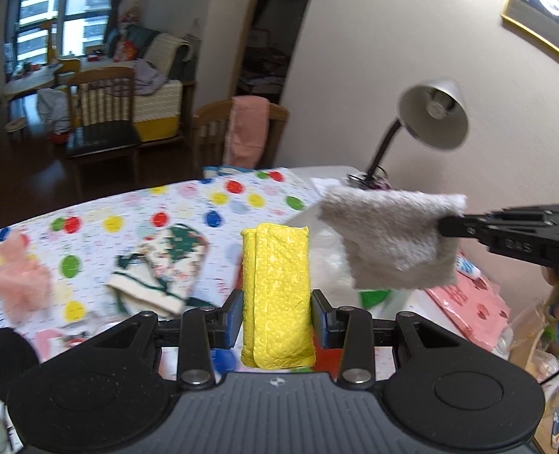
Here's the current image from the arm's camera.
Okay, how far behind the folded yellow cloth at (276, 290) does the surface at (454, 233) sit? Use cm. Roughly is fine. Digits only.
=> 6
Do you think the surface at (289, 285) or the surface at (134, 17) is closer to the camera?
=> surface at (289, 285)
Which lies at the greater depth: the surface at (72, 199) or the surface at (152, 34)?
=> surface at (152, 34)
